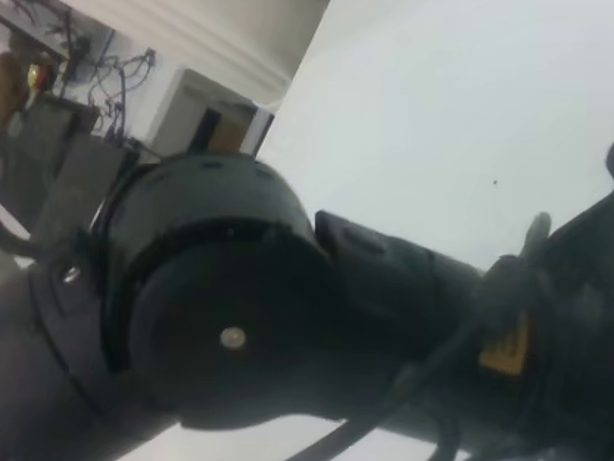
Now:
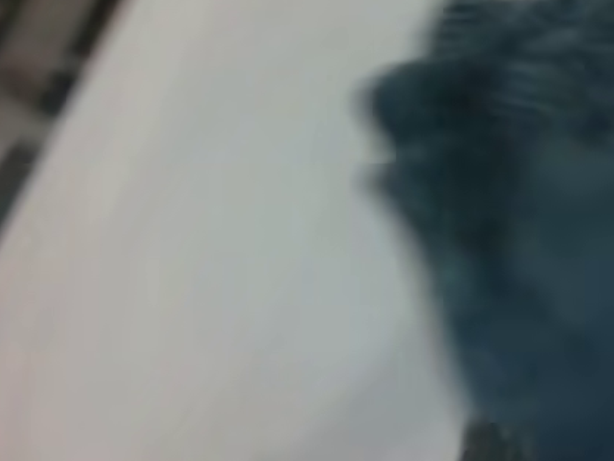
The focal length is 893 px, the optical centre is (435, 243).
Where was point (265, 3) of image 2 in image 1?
[382, 207]
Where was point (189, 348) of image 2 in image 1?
out of view
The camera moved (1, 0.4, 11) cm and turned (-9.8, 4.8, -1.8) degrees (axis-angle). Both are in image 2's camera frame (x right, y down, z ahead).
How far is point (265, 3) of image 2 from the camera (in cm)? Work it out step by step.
In image 1: (382, 207)
Lens distortion: small
With the camera's turn undone = (382, 207) rotated by (9.8, -4.8, 1.8) degrees = (308, 47)
Parallax in y = 47 - 3 = 44 px
Pixels from centre = 47 - 243 = -196 px
Depth = (focal length * move down - pixels from centre * move ahead) / parallax = (893 * 0.4 - (-196) * 11) / 44 = (357.2 - (-2156)) / 44 = 2513.2 / 44 = 57.1 cm
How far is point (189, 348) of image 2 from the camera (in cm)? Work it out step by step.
In image 1: out of view, so can't triangulate
Depth by eye: about 51.0 cm
